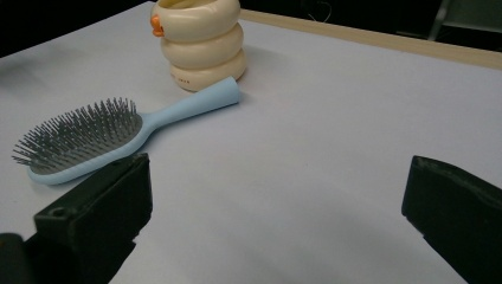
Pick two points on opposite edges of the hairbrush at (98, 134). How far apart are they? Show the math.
True size ≈ 22.0 cm
Edge pixels: (22, 164), (235, 81)
Apparent size = √((235 − 22)² + (164 − 81)²) = 229 px
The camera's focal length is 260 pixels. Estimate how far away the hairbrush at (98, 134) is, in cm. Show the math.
Depth = focal length × true size / apparent size = 260 × 22.0 / 229 = 25.0 cm
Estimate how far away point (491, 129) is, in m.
0.234
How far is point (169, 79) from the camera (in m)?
0.361
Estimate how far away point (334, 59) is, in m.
0.353
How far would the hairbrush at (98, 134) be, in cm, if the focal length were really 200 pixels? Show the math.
Depth = focal length × true size / apparent size = 200 × 22.0 / 229 = 19.2 cm
